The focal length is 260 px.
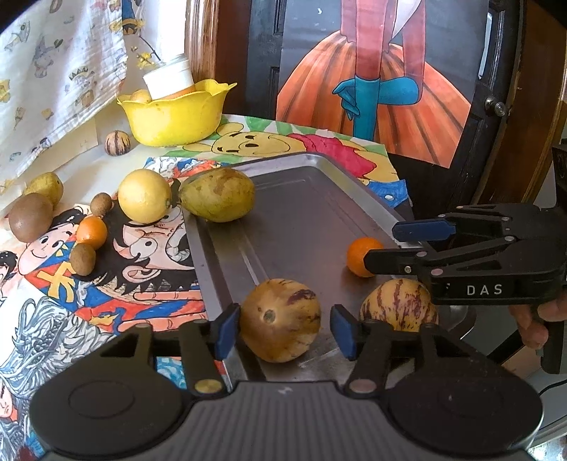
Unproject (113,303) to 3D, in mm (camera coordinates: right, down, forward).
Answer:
(-138, 46, 174)

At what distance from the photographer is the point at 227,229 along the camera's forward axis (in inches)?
9.89

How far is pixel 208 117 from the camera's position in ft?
1.281

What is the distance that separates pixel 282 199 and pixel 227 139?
23.9 cm

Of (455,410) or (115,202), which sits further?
(115,202)

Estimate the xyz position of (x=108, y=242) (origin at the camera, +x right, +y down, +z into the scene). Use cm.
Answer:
(-18.1, -0.3, 22.4)

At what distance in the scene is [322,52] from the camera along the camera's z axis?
1.910ft

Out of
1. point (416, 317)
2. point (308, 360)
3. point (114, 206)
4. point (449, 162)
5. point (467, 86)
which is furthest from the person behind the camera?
point (449, 162)

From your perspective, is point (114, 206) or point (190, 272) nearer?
point (190, 272)

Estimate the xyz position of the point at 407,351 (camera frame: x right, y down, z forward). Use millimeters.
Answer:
(46, 40, 86)

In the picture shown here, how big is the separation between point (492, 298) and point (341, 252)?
0.481 ft

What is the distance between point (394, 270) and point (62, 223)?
36.4 cm

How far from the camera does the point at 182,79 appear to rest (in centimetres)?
34.4

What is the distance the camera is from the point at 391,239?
25.2 cm

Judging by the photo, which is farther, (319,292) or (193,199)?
(193,199)

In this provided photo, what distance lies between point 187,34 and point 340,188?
0.491 metres

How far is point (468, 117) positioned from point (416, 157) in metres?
0.238

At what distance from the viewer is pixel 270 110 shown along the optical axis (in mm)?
722

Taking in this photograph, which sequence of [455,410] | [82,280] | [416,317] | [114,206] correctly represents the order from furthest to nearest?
1. [114,206]
2. [82,280]
3. [416,317]
4. [455,410]

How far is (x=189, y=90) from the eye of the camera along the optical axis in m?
0.364

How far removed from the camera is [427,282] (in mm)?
140

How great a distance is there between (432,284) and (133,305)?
0.678 ft

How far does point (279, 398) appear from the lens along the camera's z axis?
0.054 m
